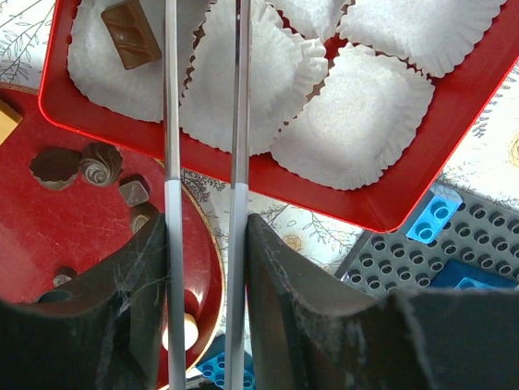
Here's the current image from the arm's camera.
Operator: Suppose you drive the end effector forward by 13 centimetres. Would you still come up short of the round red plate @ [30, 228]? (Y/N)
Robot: N
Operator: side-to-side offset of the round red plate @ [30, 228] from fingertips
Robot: 13.0 centimetres to the left
